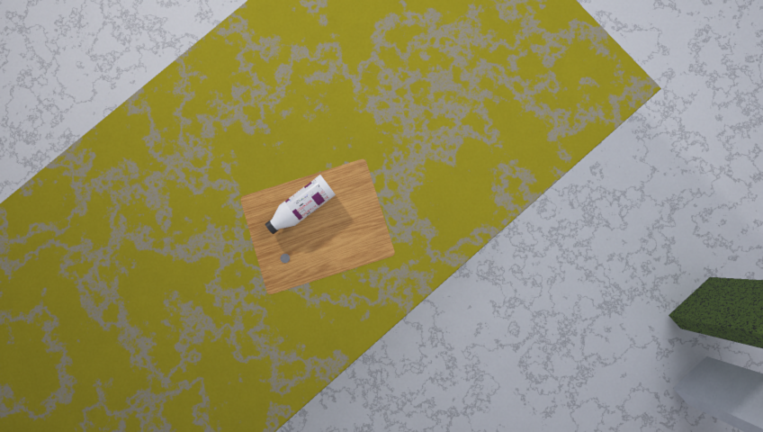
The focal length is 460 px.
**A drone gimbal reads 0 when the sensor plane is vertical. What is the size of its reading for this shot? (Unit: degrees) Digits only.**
85

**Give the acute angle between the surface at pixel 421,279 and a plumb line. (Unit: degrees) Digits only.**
90

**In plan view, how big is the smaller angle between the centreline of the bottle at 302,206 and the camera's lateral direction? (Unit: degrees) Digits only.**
37

